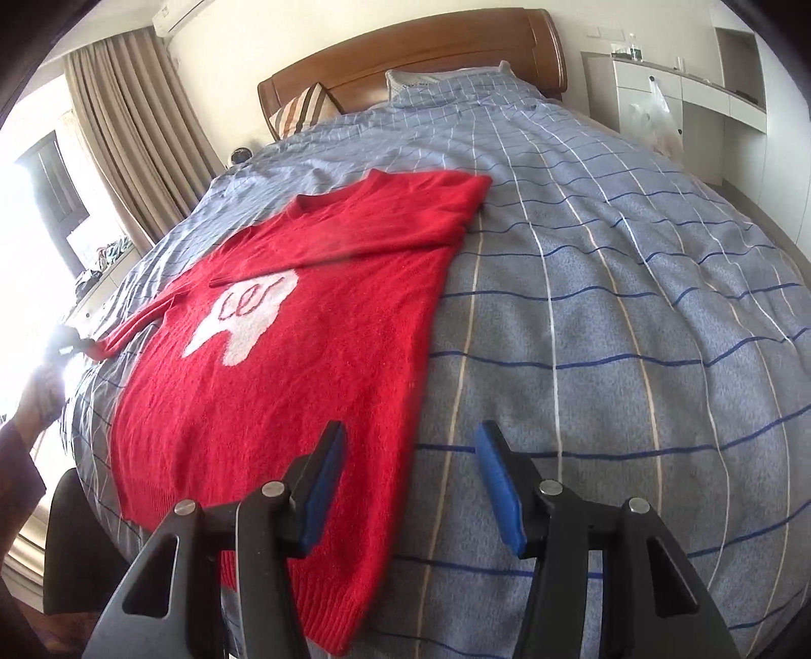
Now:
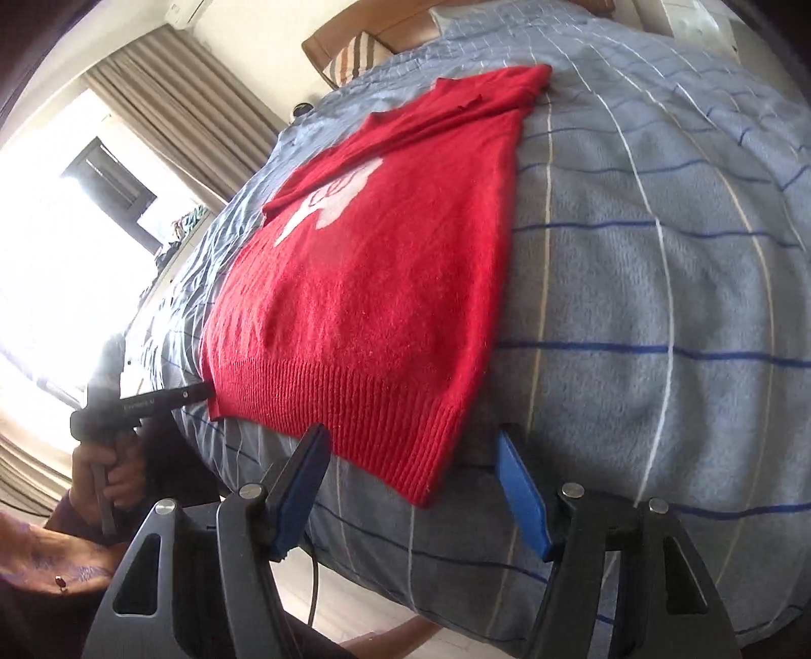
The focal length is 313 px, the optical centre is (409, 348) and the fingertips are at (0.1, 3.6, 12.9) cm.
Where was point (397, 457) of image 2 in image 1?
[311, 619]
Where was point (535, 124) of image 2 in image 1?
[460, 277]
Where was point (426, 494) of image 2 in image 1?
[339, 649]
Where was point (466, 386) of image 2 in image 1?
[366, 589]
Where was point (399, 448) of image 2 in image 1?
[312, 614]
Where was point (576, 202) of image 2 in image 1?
[484, 417]
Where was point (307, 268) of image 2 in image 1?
[214, 418]
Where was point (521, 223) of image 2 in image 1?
[424, 440]
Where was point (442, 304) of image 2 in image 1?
[344, 517]
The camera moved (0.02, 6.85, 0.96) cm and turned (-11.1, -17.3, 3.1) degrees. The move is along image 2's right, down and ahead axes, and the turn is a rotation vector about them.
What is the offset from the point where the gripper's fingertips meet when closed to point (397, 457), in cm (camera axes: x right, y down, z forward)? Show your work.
In image 1: (311, 619)
Lens distortion: too large to triangulate
Depth by eye: about 13.3 cm
Right of the camera: about -0.6 cm
Down from the camera: about 4.8 cm
From the fingertips = (right, down, depth) - fingertips = (-0.6, 4.8, 13.3) - (0.1, 3.6, 12.9) = (-0.7, 1.2, 0.4) cm
If I closed now, would that point be between the fingertips? maybe
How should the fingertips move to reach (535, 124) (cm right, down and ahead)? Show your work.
In image 1: (460, 277)
Lens distortion: too large to triangulate
Depth by eye: about 16.7 cm
Right of the camera: about 8.9 cm
Down from the camera: about -16.0 cm
From the fingertips = (right, down, depth) - fingertips = (8.9, -16.0, 16.7) - (0.1, 3.6, 12.9) = (8.8, -19.6, 3.8) cm
If I closed now, would that point be between the fingertips? no
